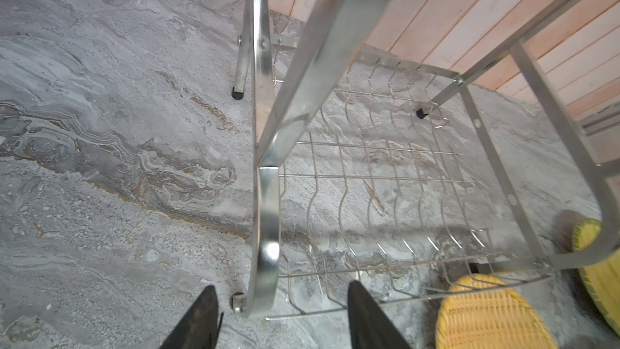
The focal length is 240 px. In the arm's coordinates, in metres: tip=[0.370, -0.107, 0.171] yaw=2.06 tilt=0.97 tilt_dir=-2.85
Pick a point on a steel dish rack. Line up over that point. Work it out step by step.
Steel dish rack: pixel (374, 197)
Going straight down, the gripper lands at: (264, 298)
Offset right in the picture ~ 0.175 m
Offset up in the picture ~ 0.106 m
Picture right, in the arm's axes = (cos(yaw), sin(yaw)) = (cos(2.06), sin(2.06)) = (-0.470, 0.883)
Picture up, in the arm's axes = (-sin(yaw), cos(yaw)) = (-0.883, -0.470)
Move = offset right * picture right + offset up * picture up = 0.175 * (-0.470, 0.883) + 0.106 * (-0.883, -0.470) = (-0.176, 0.105) m
Goal = tip + move = (0.370, -0.107) + (-0.176, 0.105) = (0.194, -0.002) m
Distance to move = sqrt((-0.176)**2 + 0.105**2) = 0.205 m
Lined up before the move (within 0.02 m)? 0.205 >= 0.02, so no
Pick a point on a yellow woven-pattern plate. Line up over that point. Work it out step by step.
Yellow woven-pattern plate: pixel (492, 330)
Going straight down, the gripper lands at: (264, 298)
Offset right in the picture ~ 0.303 m
Offset up in the picture ~ -0.037 m
Picture right, in the arm's axes = (cos(yaw), sin(yaw)) = (cos(2.06), sin(2.06)) = (-0.470, 0.883)
Picture up, in the arm's axes = (-sin(yaw), cos(yaw)) = (-0.883, -0.470)
Move = offset right * picture right + offset up * picture up = 0.303 * (-0.470, 0.883) + (-0.037) * (-0.883, -0.470) = (-0.110, 0.285) m
Goal = tip + move = (0.370, -0.107) + (-0.110, 0.285) = (0.260, 0.178) m
Distance to move = sqrt((-0.110)**2 + 0.285**2) = 0.305 m
Lined up before the move (within 0.02 m)? 0.305 >= 0.02, so no
